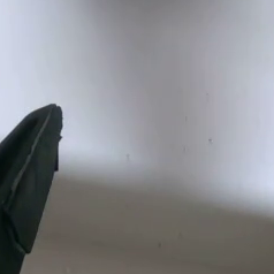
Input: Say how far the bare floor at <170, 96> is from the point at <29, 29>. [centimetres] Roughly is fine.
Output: 14
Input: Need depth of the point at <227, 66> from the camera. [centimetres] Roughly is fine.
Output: 33
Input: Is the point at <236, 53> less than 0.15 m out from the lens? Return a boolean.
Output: false
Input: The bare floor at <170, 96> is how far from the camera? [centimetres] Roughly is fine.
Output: 34
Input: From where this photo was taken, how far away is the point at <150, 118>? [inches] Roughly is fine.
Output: 14
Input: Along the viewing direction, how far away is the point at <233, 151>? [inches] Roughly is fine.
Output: 14
